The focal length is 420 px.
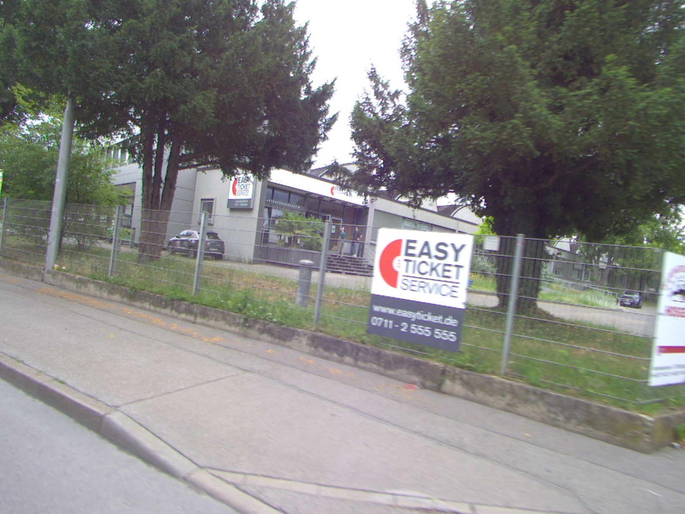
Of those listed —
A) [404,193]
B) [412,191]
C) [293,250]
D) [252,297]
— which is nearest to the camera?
[252,297]

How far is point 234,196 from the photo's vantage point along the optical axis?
24617 mm

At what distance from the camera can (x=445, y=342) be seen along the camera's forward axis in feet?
15.9

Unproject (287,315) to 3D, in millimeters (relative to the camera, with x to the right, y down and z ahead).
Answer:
(-803, 830, 6145)

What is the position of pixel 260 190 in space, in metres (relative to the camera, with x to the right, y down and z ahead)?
(-4.47, -3.47, 23.13)

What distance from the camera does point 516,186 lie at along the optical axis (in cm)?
835

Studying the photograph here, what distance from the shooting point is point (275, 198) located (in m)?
28.5

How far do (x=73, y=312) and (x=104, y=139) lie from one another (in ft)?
27.8

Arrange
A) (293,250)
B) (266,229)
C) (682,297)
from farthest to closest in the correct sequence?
(266,229) → (293,250) → (682,297)

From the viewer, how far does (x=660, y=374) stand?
4.10 meters

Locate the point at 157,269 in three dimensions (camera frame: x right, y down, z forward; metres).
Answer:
(-3.94, 0.26, 9.05)

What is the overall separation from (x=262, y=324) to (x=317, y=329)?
0.84 metres

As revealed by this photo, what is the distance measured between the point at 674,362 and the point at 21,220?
14.6 meters

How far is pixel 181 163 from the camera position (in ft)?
39.3

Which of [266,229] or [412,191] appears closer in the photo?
[412,191]

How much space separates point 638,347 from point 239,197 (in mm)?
20775

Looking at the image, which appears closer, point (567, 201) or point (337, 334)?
point (337, 334)

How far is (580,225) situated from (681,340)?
171 inches

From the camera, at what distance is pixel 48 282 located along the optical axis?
9141 mm

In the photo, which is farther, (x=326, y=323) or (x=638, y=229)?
(x=638, y=229)

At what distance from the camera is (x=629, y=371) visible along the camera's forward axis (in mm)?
5055

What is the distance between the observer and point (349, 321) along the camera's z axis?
19.6ft

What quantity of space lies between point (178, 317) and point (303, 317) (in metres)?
2.21
